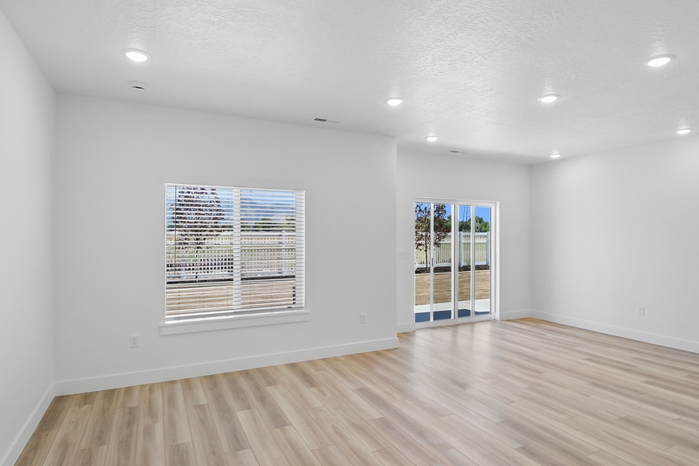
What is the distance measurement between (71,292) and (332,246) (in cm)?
266

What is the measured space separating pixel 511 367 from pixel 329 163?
3.09 meters

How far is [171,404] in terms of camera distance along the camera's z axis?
11.0 feet

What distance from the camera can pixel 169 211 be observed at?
393 centimetres

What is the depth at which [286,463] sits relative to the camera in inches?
100

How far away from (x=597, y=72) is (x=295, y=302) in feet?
11.7

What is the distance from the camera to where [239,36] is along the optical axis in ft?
8.16

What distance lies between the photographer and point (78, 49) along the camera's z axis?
2648mm

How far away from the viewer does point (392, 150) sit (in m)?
5.19

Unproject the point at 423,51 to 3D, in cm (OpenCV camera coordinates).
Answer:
(51, -126, 274)

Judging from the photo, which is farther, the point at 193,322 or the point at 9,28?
the point at 193,322

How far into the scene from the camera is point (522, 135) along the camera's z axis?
5137 mm

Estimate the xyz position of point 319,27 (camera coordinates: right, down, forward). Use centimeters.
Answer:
(-19, -127, 240)

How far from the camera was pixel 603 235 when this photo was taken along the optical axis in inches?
245

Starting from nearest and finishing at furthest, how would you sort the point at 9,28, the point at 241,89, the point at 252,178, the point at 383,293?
the point at 9,28 < the point at 241,89 < the point at 252,178 < the point at 383,293

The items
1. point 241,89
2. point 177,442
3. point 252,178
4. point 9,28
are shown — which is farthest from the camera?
point 252,178

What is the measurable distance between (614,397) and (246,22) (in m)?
4.28

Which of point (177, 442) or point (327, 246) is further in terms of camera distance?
point (327, 246)

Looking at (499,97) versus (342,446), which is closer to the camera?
(342,446)

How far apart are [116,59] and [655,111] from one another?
5022 mm

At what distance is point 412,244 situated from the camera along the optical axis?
6.22 meters

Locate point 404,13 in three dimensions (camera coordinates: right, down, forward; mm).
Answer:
(311, -1264, 2256)

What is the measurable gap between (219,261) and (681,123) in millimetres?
5372
